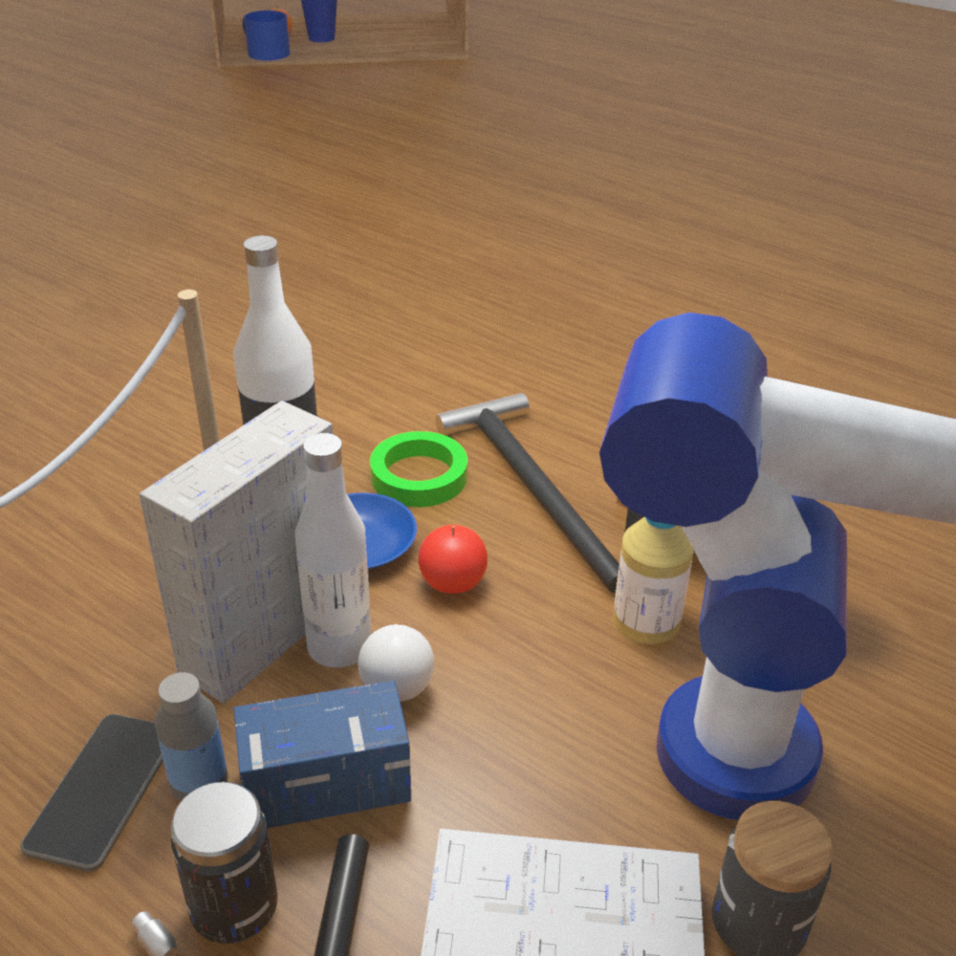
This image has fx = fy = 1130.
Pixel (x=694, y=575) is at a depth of 45in.
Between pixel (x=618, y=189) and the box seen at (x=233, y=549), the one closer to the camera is the box seen at (x=233, y=549).
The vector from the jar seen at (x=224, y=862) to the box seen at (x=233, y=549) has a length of 10in.
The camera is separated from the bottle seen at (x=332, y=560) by 38in.
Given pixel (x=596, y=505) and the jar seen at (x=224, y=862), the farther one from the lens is pixel (x=596, y=505).
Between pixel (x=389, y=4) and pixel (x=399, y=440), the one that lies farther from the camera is pixel (x=389, y=4).
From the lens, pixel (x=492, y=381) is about 56in away.
